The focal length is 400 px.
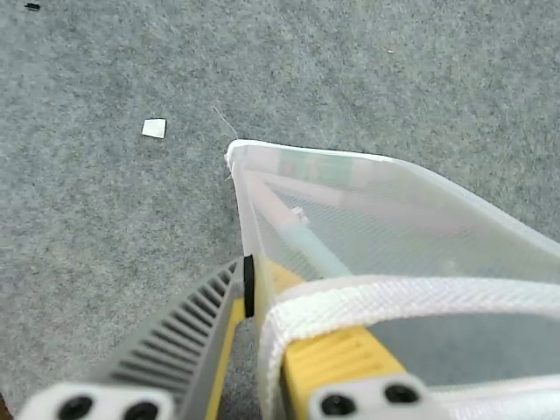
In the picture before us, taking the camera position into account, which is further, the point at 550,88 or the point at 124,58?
the point at 550,88

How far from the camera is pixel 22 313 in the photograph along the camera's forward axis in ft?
0.835

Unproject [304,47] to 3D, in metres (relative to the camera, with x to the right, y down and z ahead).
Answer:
(0.024, -0.112, 0.285)

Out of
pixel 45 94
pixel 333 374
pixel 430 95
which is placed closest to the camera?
pixel 333 374

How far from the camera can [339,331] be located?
0.093 meters

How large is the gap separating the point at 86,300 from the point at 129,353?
0.664ft

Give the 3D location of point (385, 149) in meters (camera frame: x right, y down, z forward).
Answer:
(0.085, -0.042, 0.297)

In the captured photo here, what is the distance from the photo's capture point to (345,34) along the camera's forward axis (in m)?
0.290

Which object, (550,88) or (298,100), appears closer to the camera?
(298,100)

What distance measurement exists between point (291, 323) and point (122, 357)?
1.45 inches

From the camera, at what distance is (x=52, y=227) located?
0.258 metres

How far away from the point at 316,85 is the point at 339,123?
3.2 centimetres

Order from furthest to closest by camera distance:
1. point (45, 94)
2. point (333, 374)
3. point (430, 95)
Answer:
point (430, 95) > point (45, 94) > point (333, 374)

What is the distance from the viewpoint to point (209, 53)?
0.900 feet

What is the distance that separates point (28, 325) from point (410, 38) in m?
0.332

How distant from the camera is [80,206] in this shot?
261mm

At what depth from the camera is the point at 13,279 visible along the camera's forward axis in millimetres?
254

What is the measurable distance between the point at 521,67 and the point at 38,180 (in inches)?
14.34

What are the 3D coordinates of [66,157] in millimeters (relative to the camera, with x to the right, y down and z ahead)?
(-133, -31, 259)

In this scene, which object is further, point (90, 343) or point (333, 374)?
point (90, 343)

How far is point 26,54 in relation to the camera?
254mm

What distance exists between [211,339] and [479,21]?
0.329 metres

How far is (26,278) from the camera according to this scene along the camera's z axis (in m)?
0.255
